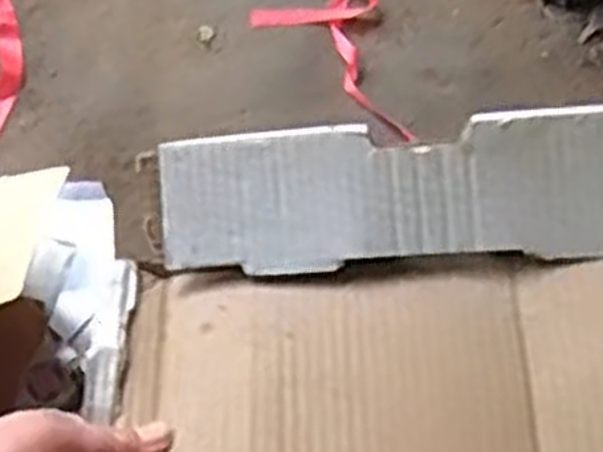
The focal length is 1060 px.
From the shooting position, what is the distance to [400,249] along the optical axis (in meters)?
0.543

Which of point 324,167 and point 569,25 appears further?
point 569,25

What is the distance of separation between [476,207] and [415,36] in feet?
3.229

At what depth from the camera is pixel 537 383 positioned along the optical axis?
51.5 centimetres

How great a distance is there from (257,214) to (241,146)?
0.118ft

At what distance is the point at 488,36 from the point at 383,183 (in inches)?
39.84

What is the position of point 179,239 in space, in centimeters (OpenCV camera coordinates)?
(-6.4, 0.7, 55.3)

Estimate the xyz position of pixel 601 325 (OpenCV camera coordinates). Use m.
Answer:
(0.140, 0.045, 0.518)

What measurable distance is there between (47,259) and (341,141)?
28.39 inches

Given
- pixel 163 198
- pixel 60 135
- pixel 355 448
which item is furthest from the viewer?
pixel 60 135

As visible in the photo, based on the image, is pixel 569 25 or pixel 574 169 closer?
pixel 574 169

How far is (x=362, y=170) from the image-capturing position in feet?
1.776

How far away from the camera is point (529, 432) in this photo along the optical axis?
509 millimetres

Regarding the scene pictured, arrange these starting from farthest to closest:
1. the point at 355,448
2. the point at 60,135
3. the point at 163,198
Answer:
the point at 60,135, the point at 163,198, the point at 355,448

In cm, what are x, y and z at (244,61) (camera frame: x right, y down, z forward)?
(-8.0, -23.1, 147.2)

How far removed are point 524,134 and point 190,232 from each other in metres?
0.176

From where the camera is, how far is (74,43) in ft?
4.800

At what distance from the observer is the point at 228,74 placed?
1.468 meters

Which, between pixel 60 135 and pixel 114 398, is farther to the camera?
pixel 60 135

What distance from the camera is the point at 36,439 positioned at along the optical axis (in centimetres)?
46.2

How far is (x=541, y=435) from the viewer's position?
1.664ft

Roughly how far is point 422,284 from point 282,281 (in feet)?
0.230

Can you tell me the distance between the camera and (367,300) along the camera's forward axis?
0.541 m
